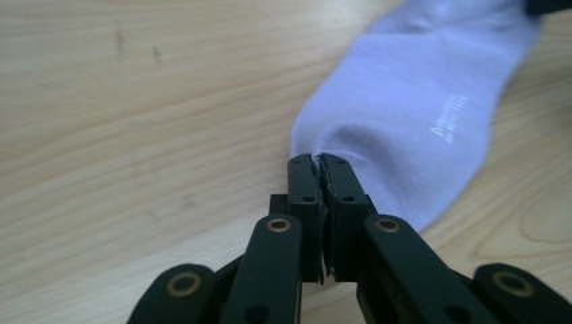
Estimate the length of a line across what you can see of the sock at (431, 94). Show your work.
Real size ≈ 9.2 cm
Opposite edges: (353, 44), (488, 131)
Size in the image = √((488 - 353)² + (131 - 44)²) = 161 px
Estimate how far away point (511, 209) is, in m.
0.144
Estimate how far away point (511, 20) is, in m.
0.195
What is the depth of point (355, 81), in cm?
16.2
